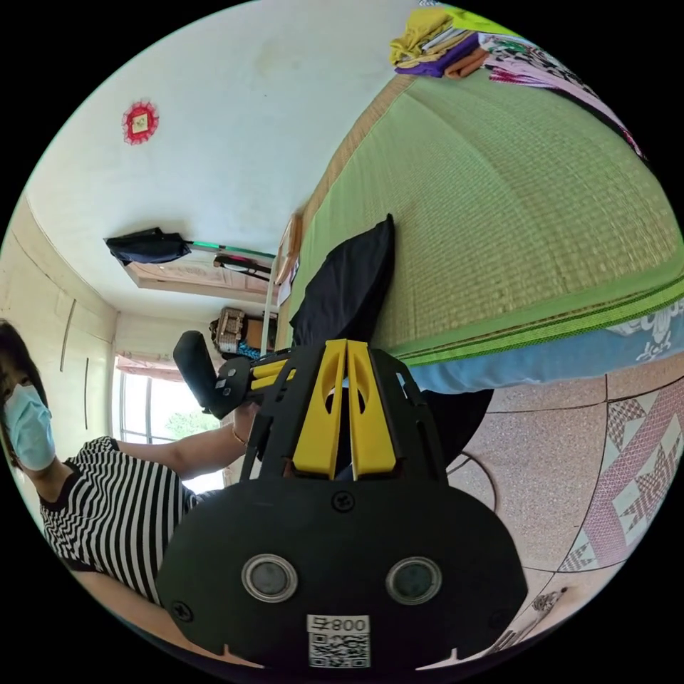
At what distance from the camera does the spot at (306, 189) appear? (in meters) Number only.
1.040
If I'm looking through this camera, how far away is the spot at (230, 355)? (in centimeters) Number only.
289.2
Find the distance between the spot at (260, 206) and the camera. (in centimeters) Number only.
113.7
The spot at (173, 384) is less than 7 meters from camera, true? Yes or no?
Yes
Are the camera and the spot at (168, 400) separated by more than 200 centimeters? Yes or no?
Yes
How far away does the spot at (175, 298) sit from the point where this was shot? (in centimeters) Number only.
221.0
